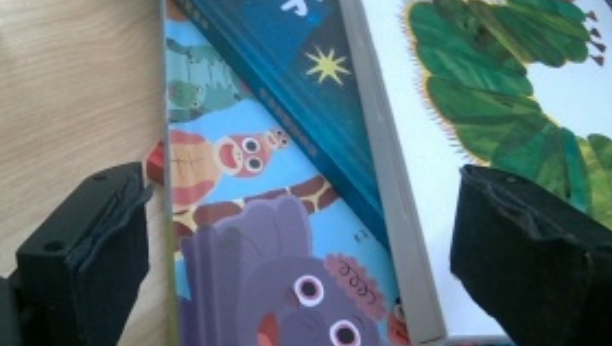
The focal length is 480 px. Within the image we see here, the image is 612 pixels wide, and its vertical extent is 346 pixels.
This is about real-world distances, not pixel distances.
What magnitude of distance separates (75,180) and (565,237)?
0.441ft

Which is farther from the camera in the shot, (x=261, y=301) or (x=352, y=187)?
(x=352, y=187)

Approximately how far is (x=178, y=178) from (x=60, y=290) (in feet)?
0.249

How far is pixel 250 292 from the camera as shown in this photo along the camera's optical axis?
12.7 cm

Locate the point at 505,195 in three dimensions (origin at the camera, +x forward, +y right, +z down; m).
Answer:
(0.086, 0.034, 0.004)

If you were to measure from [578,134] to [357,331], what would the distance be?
0.105 m

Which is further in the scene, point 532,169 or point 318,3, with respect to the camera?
point 318,3

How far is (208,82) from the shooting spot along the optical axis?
0.158 metres

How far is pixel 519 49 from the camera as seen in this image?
191mm

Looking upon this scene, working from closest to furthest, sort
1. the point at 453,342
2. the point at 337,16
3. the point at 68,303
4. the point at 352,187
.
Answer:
the point at 68,303, the point at 453,342, the point at 352,187, the point at 337,16

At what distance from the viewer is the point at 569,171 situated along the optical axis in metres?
0.162

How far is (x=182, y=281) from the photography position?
122mm

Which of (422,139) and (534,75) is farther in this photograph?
(534,75)

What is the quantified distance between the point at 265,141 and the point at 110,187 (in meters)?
0.077

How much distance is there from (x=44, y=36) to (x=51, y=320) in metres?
0.142

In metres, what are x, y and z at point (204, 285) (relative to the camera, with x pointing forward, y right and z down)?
(0.124, -0.027, 0.030)

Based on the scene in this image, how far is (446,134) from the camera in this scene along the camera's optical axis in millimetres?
155

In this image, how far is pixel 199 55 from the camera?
0.533 ft

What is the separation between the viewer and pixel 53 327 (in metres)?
0.064

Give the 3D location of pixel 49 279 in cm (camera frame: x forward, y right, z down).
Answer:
(6.2, -3.6, 1.5)

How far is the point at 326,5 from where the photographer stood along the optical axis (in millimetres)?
185

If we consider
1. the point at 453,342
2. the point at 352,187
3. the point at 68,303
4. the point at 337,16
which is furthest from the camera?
the point at 337,16

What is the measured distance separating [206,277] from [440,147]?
0.265ft
